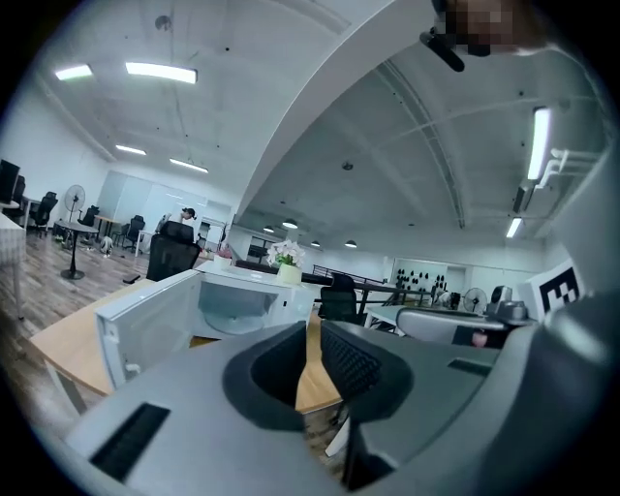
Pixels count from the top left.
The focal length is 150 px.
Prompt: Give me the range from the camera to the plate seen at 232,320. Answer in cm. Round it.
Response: It's roughly 53 centimeters from the lens.

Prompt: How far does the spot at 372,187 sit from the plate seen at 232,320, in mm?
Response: It's about 3223 millimeters.

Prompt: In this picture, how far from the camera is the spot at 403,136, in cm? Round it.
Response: Roughly 153 centimeters from the viewpoint.

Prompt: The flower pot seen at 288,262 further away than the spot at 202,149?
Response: No.

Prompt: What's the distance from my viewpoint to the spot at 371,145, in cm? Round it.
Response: Roughly 187 centimeters from the viewpoint.

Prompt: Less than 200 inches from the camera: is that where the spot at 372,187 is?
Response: Yes.

